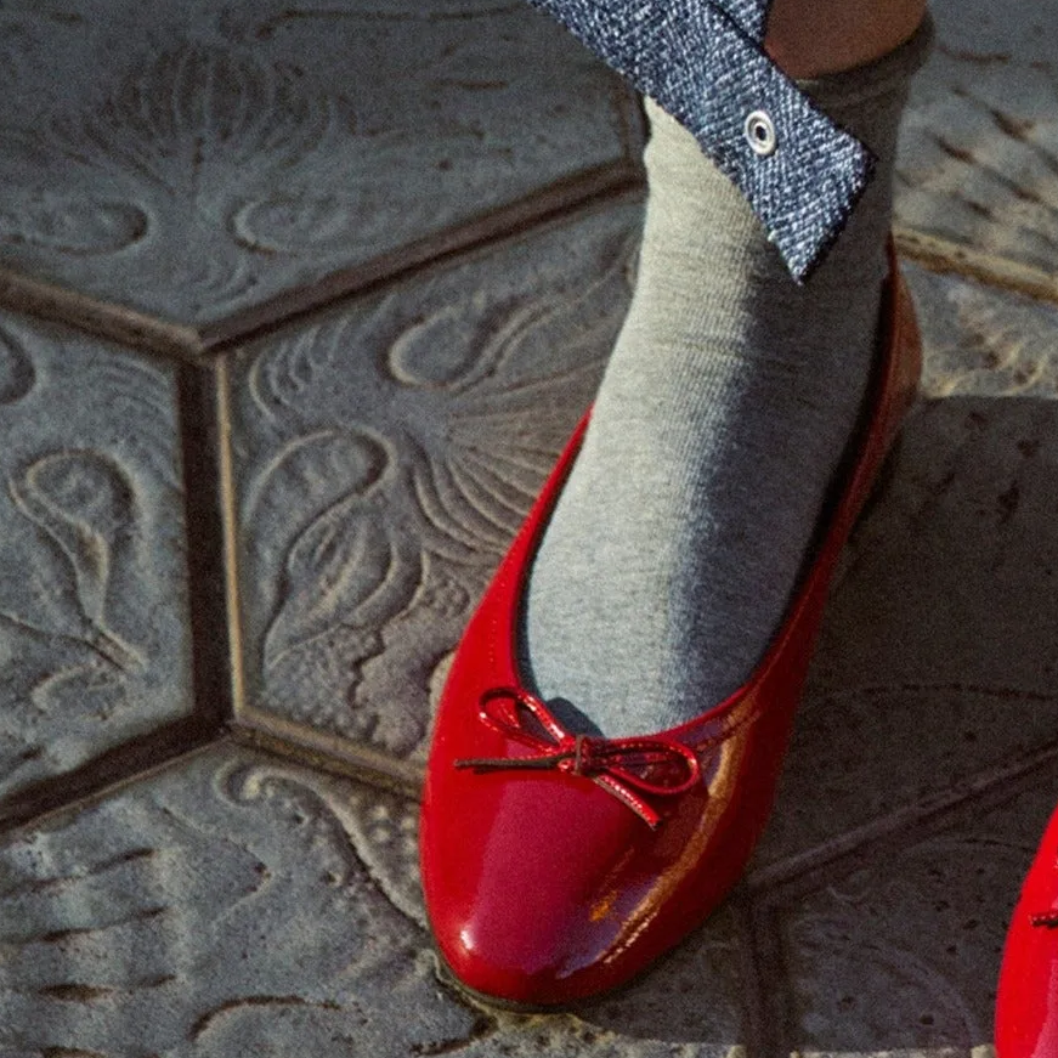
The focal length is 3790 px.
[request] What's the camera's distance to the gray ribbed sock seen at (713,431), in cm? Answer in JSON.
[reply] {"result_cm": 105.9}
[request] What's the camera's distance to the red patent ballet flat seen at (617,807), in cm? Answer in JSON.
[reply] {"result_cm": 100.5}
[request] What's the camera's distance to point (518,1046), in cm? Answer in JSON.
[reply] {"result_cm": 101.0}
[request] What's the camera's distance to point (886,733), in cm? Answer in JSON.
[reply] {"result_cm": 109.5}
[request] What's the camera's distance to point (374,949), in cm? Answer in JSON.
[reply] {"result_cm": 103.0}
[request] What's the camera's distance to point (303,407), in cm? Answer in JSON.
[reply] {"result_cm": 117.4}
